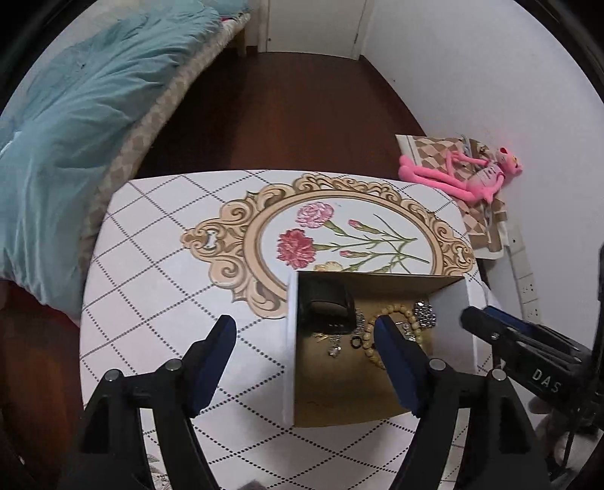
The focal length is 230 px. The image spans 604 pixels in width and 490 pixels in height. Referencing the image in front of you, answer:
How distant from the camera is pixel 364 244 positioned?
0.275 meters

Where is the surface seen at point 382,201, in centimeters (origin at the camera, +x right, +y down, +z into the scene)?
(11.0, -7.7, 30.6)

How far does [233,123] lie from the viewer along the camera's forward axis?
3.181 ft

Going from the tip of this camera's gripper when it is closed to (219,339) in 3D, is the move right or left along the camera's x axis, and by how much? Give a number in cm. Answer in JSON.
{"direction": "left", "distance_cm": 3.6}

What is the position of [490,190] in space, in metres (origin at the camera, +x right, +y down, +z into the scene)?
(0.577, -0.202, 0.522)

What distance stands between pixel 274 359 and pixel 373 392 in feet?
0.365

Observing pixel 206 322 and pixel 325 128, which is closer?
pixel 206 322

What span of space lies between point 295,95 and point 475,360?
1443mm

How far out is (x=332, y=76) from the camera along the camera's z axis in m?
1.320

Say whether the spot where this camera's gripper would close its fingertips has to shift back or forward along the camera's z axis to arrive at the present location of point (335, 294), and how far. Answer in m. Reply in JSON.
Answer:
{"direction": "forward", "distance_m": 0.053}

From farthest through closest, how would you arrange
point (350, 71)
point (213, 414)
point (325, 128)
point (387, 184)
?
1. point (350, 71)
2. point (325, 128)
3. point (387, 184)
4. point (213, 414)

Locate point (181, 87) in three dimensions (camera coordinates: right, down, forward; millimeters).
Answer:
(-337, -466, 444)

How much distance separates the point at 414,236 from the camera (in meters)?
0.290

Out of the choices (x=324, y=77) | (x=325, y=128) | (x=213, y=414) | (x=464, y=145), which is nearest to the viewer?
(x=213, y=414)

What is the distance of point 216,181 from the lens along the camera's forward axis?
28.5 centimetres

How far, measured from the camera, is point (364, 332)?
0.231m

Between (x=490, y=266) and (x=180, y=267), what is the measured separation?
0.983 metres

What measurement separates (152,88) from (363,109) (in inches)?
47.28

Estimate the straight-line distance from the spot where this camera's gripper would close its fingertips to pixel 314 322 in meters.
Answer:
0.104

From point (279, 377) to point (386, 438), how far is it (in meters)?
0.144

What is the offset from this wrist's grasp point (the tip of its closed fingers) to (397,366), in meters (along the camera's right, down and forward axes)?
(0.039, 0.011, -0.048)

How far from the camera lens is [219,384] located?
195 mm

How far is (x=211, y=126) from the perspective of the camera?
94.9 centimetres

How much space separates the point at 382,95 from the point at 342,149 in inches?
32.66

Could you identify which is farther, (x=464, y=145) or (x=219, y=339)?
(x=464, y=145)

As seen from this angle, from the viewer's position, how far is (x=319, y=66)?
138.5 cm

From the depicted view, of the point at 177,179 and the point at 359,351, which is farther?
the point at 177,179
